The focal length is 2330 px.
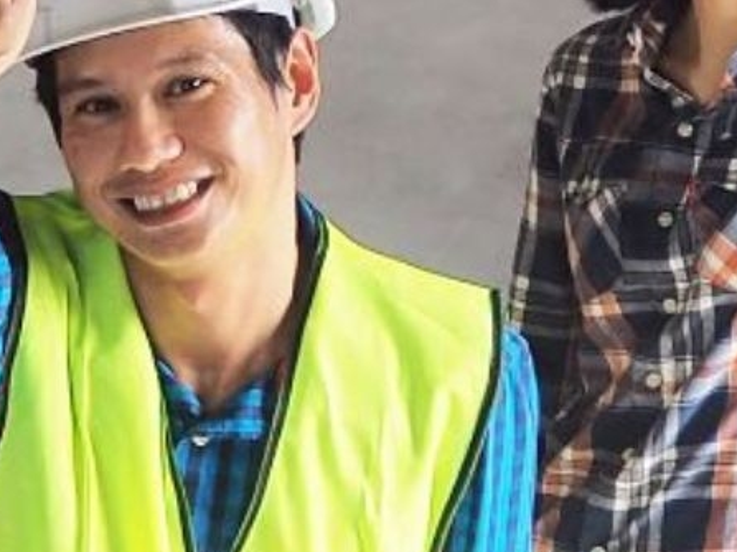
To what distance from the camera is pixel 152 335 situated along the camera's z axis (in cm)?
170

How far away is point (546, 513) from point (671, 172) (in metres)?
0.34

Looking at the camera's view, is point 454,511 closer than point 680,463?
Yes

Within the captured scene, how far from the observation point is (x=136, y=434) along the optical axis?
1.63m

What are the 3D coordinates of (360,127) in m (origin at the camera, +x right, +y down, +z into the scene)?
(-0.02, -0.31, 4.90)

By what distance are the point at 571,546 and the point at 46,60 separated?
79 centimetres

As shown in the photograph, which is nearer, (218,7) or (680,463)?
(218,7)

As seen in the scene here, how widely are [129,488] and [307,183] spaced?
3303 mm

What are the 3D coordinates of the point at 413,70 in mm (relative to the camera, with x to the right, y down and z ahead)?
(92, -429, 4879)

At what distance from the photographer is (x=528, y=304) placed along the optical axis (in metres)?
2.31

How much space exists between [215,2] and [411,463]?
0.36m

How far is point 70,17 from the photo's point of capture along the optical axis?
1.63 m

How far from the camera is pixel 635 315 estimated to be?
7.24 ft

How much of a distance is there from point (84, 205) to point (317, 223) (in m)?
0.22

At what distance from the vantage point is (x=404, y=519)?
1694mm

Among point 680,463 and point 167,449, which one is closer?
point 167,449

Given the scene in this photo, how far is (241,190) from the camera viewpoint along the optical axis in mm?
1639

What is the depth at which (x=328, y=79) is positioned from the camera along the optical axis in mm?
4854

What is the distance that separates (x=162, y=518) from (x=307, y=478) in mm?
109

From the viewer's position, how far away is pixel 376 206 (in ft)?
16.3

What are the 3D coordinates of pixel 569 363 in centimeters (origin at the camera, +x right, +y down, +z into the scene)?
(19, 8, 228)
